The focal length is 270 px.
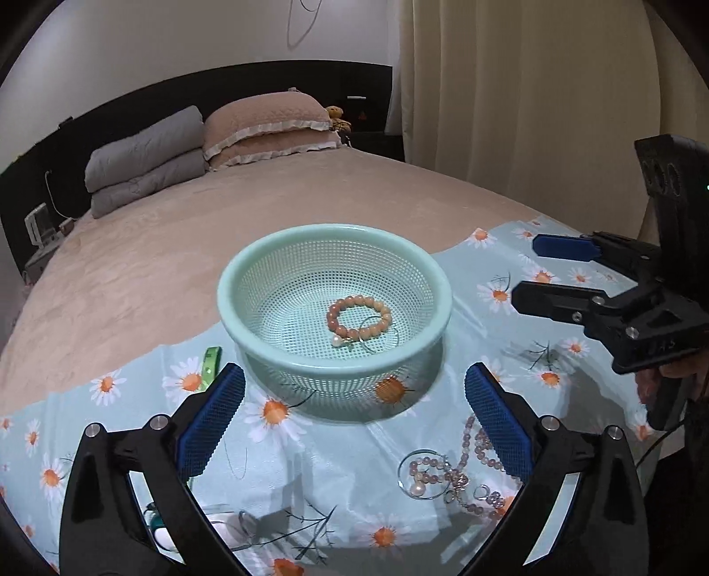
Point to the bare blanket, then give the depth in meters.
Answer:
(265,204), 0.609 meters

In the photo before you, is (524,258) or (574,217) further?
(574,217)

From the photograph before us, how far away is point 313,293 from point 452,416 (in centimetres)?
21.3

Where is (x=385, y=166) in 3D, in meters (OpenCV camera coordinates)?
(0.114, -0.436, 0.908)

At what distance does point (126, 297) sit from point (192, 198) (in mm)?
512

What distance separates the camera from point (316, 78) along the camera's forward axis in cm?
135.4

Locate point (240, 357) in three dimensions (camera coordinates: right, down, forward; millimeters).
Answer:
(-108, 66, 239)

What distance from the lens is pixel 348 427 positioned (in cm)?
20.1

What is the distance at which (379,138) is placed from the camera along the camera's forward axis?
1.56 m

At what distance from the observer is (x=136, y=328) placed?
274mm

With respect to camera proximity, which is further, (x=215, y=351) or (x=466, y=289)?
(x=466, y=289)

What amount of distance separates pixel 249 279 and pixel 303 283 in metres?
0.08

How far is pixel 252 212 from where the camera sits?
0.57m

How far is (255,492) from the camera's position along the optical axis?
154 mm

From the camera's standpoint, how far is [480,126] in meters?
1.09

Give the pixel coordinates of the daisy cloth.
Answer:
[510, 284]

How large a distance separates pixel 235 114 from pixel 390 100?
1183 mm

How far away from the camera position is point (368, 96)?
157.9cm

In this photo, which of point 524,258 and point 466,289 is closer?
point 466,289
